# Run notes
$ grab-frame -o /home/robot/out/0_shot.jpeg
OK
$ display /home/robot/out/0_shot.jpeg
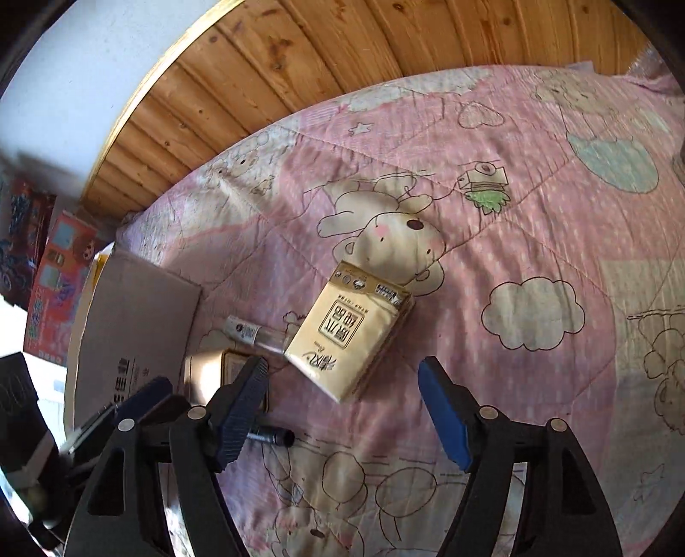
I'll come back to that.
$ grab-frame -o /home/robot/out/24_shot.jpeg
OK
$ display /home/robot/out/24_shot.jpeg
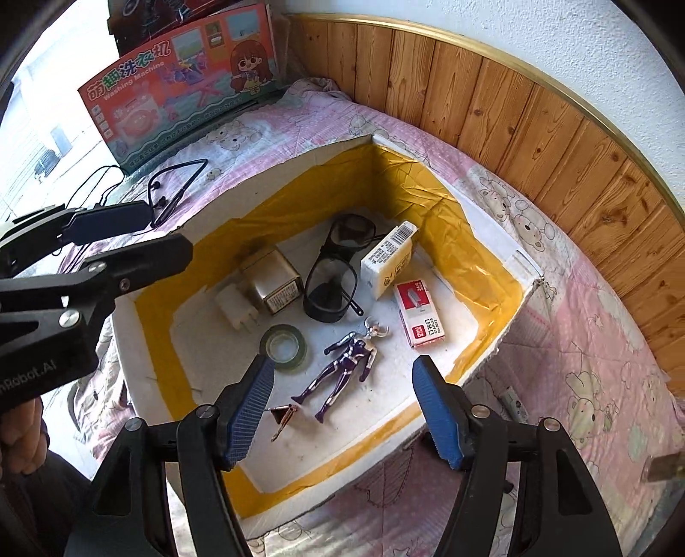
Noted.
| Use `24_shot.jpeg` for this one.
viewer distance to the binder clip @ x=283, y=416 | 21 centimeters |
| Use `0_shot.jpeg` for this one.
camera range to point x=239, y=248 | 27 centimeters |
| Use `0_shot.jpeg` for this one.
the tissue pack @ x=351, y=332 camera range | 15 centimeters |
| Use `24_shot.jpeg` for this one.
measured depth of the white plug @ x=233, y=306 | 26 centimeters |
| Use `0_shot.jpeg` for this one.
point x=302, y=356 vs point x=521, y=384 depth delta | 4 centimeters |
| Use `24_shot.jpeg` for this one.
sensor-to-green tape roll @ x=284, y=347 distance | 26 centimeters |
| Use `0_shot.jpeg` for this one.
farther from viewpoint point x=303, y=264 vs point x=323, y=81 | point x=323, y=81 |
